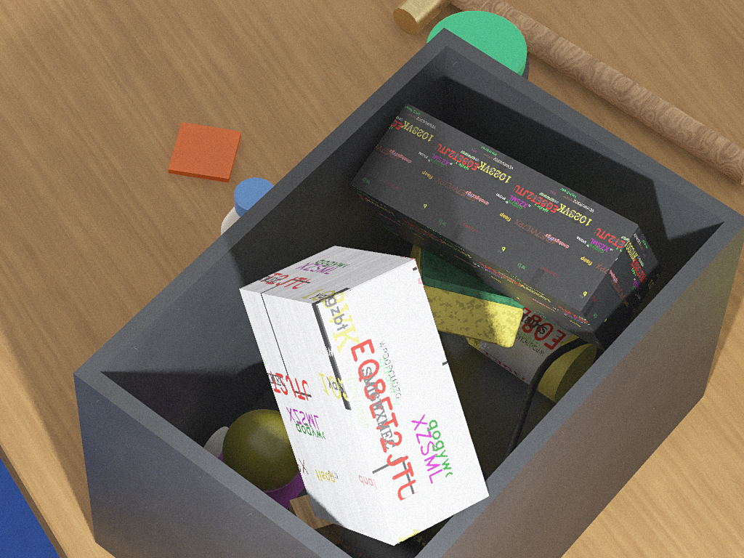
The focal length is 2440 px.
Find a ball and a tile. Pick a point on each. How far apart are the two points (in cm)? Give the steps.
Ball: at (261, 450), depth: about 163.4 cm
Tile: at (205, 152), depth: about 192.2 cm
Gap in the image plane: about 22.2 cm
Depth gap = 192.2 - 163.4 = 28.8 cm
Distance = sqrt(gap in the image plane^2 + depth gap^2) = sqrt(22.2^2 + 28.8^2) = 36.4 cm
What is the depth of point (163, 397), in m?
1.651
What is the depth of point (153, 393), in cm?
163.3
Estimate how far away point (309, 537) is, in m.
1.482
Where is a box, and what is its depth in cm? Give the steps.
Location: (365, 391)
Edges: (320, 252), (414, 534)
Apparent span = sqrt((414 - 320)^2 + (534 - 252)^2) = 297 px
Real span: about 19.0 cm
Depth = focal length * real span / apparent span = 2440 * 19.0 / 297 = 156.1 cm
